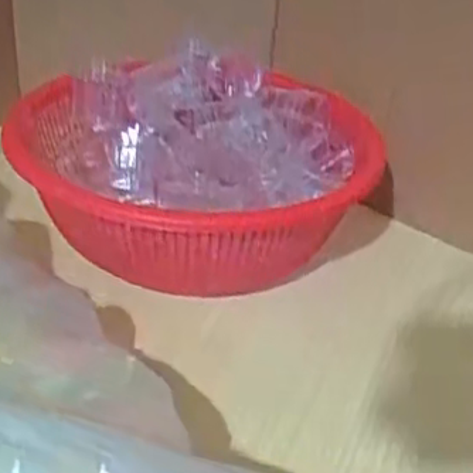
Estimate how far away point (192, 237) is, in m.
0.549
